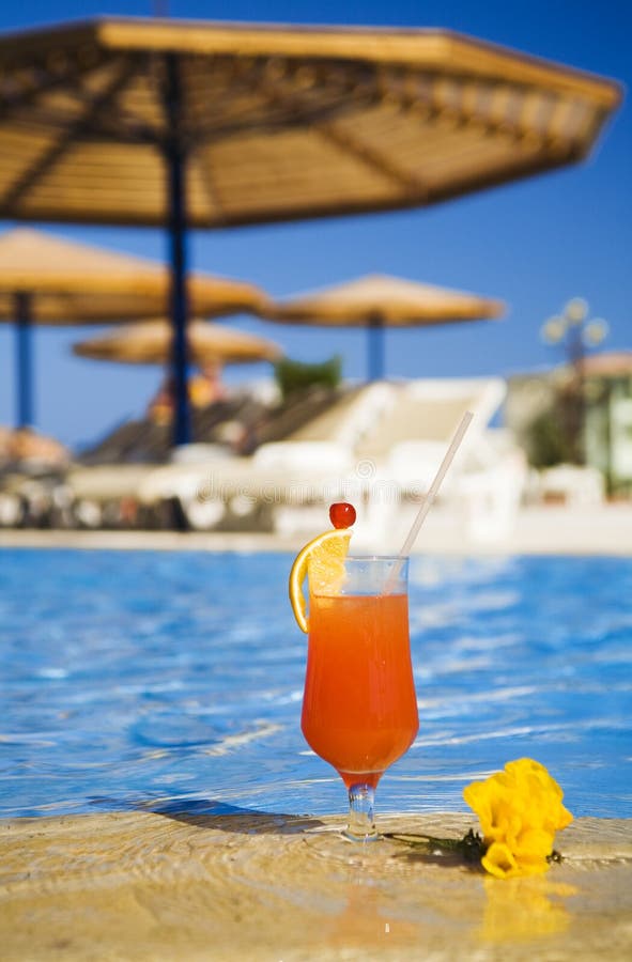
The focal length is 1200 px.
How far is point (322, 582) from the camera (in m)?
1.805
